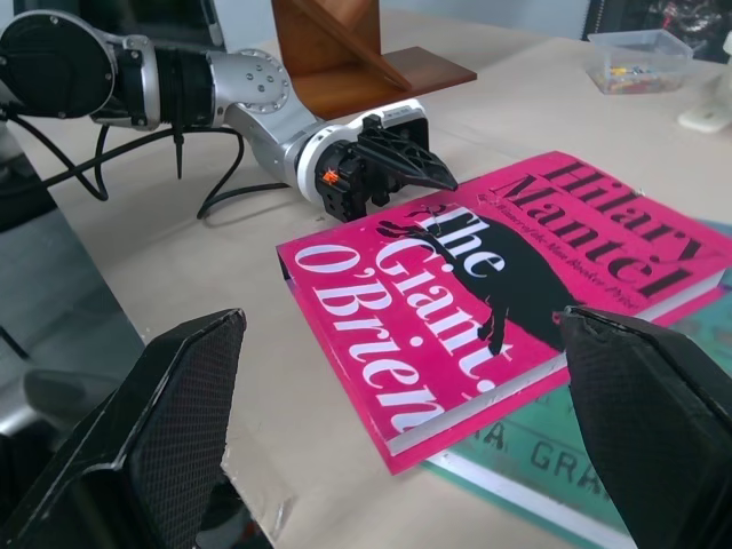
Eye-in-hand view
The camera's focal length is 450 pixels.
pixel [625, 502] depth from viewpoint: 74 mm
pixel [423, 170] camera depth: 286 mm
estimated depth of pixel [342, 353]: 224 mm
distance from camera to pixel [635, 524]: 71 mm
depth of pixel [564, 303]: 233 mm
pixel [321, 136] distance to camera: 334 mm
depth reading for pixel [569, 283]: 243 mm
